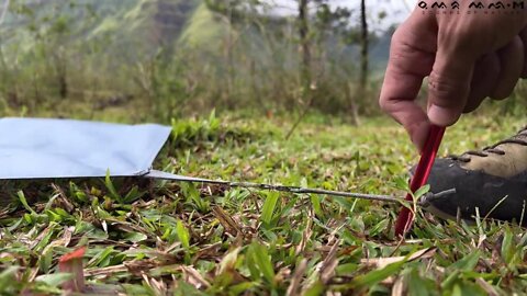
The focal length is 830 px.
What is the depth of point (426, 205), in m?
0.729
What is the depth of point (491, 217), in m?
0.749
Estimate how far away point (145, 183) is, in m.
0.810
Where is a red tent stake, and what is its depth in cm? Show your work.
Location: (421, 177)
Endpoints: (397, 236), (439, 126)
Size in pixels = √((439 - 397)² + (236 - 126)²) = 118 px
True size ≈ 9.5 cm
Depth = focal length · true size / size in pixels = 830 · 9.5 / 118 = 66.8 cm
